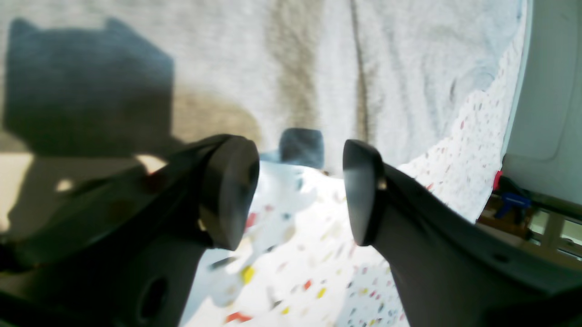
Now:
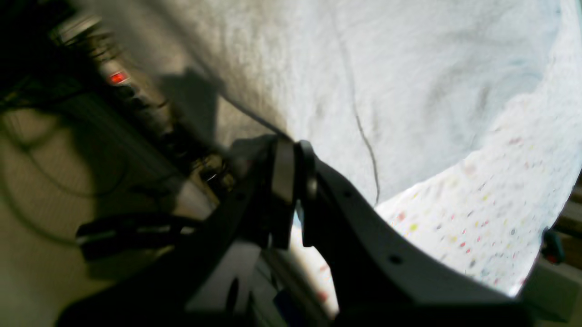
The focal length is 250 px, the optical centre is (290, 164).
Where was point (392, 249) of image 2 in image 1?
on the gripper
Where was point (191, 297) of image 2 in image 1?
on the gripper
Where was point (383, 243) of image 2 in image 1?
on the gripper
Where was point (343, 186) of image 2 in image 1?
on the gripper
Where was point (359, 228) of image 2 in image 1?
on the gripper
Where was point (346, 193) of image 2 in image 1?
on the gripper
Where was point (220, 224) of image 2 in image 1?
on the gripper
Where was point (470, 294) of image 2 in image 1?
on the gripper
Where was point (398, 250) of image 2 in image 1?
on the gripper
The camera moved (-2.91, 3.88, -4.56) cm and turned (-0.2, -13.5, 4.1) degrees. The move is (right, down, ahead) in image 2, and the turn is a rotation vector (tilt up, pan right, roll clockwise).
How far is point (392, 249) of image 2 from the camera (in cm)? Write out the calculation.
Same point in image 1: it moves with the camera, so can't triangulate
Depth ≈ 6.0 cm
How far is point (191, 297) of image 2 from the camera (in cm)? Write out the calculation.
Same point in image 1: it moves with the camera, so can't triangulate
Depth ≈ 4.8 cm
